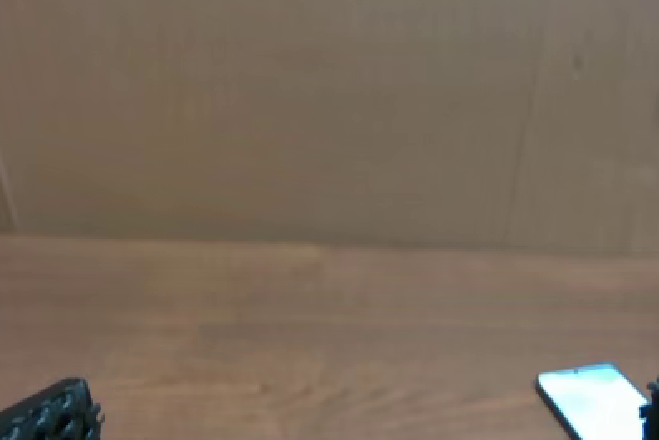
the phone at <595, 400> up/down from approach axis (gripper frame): down 238 millimetres
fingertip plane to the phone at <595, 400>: 244 millimetres
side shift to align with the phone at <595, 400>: right 185 millimetres
